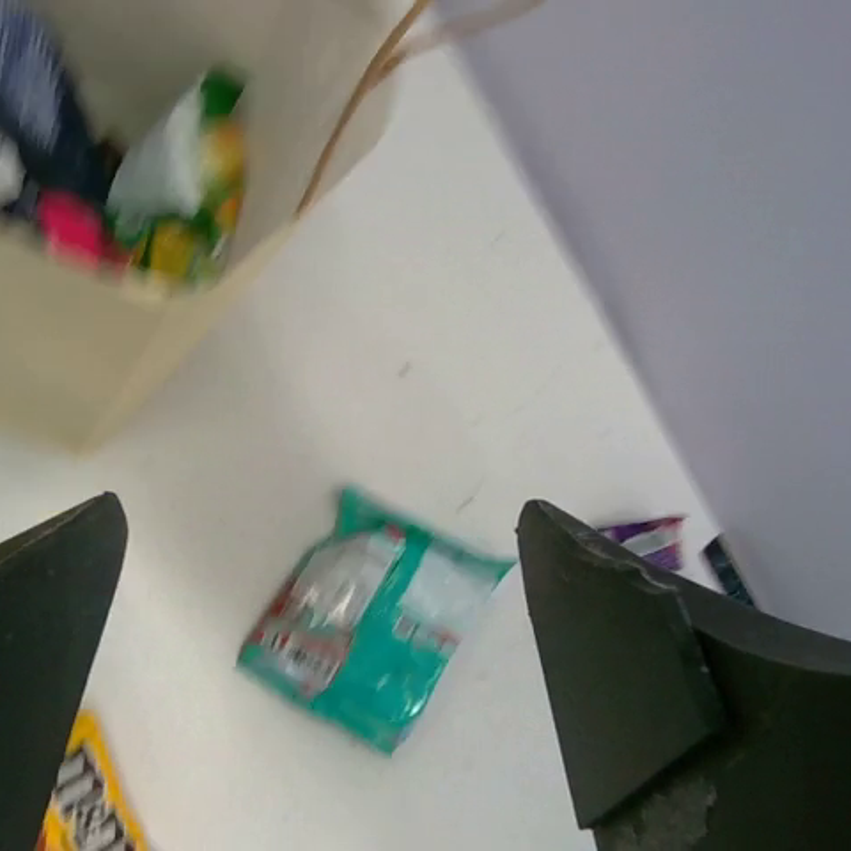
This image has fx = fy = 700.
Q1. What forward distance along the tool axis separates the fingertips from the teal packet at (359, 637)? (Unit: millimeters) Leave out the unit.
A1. 100

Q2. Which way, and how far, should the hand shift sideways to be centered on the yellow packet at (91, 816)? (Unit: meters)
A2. left by 0.132

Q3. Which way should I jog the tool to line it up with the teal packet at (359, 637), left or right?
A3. right

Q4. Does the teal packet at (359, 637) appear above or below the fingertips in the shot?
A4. below

